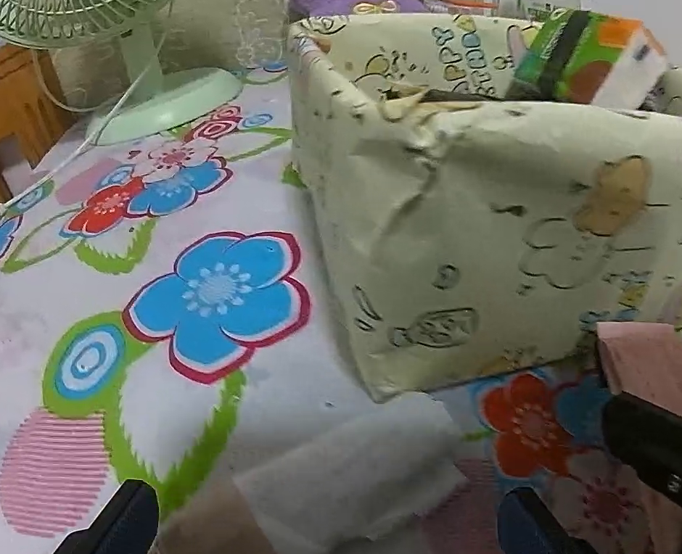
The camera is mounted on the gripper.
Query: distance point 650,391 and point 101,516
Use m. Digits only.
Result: 0.152
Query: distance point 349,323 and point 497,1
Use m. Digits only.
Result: 0.511
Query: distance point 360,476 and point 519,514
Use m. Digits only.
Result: 0.045
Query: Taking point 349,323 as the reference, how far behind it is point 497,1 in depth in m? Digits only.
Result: 0.314
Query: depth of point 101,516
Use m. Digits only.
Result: 0.080
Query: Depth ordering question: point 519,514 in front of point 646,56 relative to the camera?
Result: yes
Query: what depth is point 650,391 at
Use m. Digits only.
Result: 0.107
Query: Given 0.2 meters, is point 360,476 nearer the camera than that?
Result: yes
